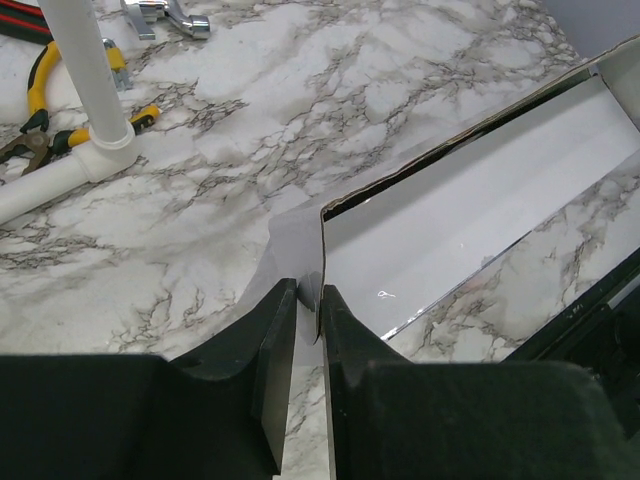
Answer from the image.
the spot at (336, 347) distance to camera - 8.4 cm
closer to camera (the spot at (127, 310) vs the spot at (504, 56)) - the spot at (127, 310)
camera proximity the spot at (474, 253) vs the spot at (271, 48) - the spot at (474, 253)
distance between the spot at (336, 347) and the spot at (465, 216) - 13.9 cm
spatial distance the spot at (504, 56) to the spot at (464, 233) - 50.3 cm
